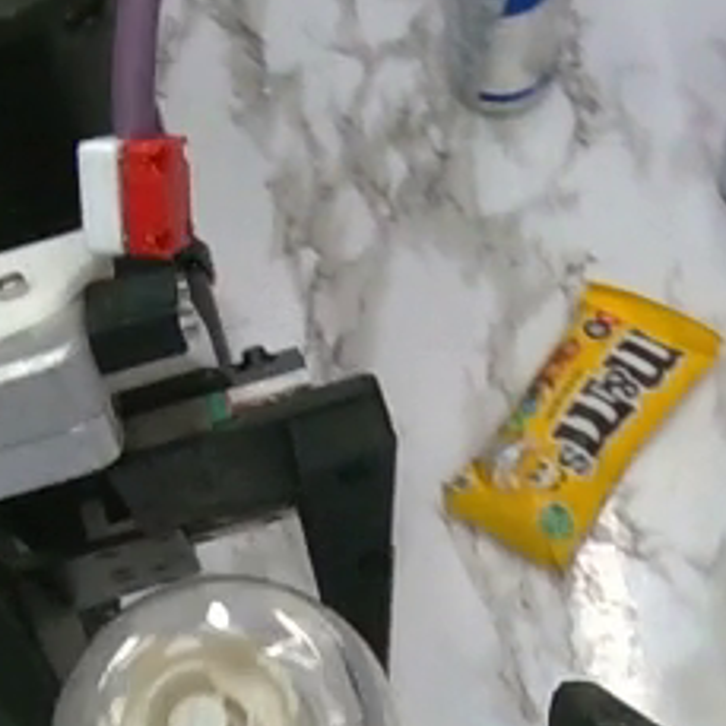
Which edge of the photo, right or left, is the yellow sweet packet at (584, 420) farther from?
left
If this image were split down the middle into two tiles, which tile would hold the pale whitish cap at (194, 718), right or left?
left
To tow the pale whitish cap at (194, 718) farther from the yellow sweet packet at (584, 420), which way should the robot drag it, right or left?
left
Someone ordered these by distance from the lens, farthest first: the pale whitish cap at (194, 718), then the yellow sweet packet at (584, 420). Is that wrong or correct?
wrong
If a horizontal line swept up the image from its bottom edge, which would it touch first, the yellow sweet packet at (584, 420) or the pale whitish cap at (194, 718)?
the pale whitish cap
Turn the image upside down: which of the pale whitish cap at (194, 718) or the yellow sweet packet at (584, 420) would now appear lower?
the yellow sweet packet
